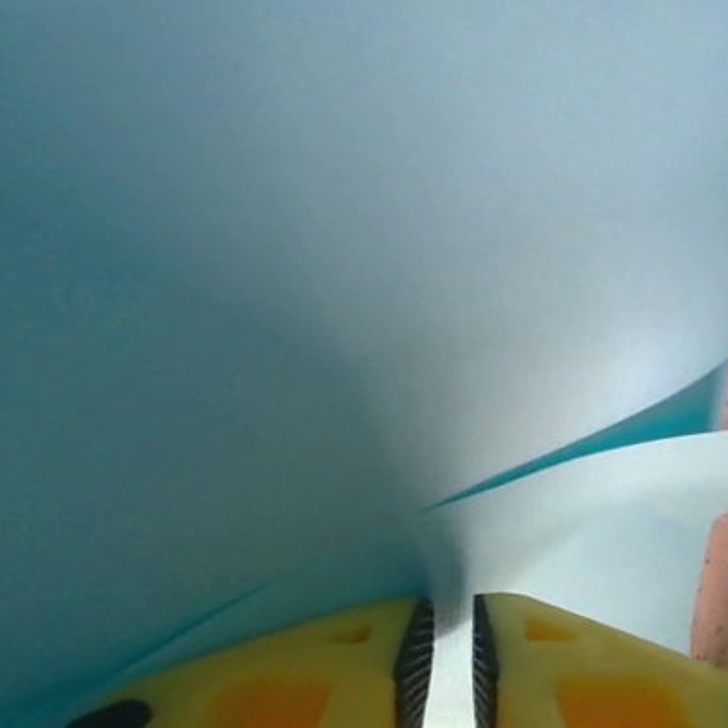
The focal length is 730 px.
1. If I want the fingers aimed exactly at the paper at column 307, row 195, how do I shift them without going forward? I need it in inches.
0.5 to the left, 2.2 up
